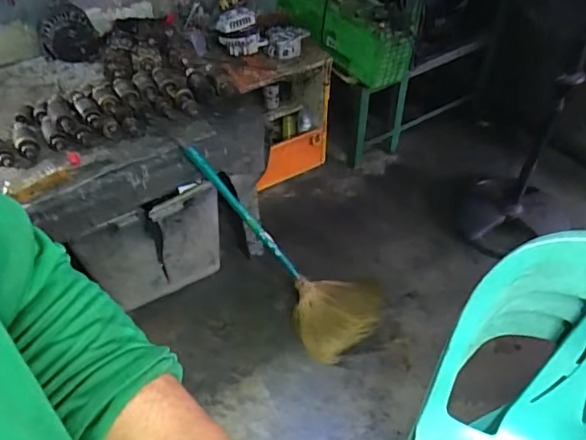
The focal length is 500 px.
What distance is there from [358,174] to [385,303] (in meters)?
0.653

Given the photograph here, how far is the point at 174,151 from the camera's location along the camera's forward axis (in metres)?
1.285

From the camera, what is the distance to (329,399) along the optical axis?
4.487 feet

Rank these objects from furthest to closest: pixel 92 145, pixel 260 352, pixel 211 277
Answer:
1. pixel 211 277
2. pixel 260 352
3. pixel 92 145

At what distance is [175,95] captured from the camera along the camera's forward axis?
4.508 feet

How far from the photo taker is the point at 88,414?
28.6cm

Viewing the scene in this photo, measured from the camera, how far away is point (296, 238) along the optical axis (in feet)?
6.007

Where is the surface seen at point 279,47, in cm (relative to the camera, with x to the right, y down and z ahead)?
(-4.8, -60.4, 176.8)

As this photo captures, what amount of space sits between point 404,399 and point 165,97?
108.3cm

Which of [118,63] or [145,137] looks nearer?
[145,137]

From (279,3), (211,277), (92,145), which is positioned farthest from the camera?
(279,3)

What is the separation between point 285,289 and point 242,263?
0.201 m

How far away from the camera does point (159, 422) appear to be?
29.0 cm

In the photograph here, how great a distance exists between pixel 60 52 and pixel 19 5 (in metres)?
0.171

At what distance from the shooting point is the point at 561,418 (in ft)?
2.580

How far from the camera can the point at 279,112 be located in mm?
2087

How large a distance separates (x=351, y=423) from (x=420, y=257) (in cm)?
65.1

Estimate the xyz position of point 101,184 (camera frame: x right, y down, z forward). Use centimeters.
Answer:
(-47.6, -8.8, 124.4)

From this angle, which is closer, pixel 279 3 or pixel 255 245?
pixel 255 245

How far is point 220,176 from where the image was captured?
1.384 meters

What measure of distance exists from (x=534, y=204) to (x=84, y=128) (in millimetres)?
1635

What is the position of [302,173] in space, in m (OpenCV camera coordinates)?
(0.039, -0.189, 2.044)

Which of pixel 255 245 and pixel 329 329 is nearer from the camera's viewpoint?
pixel 329 329
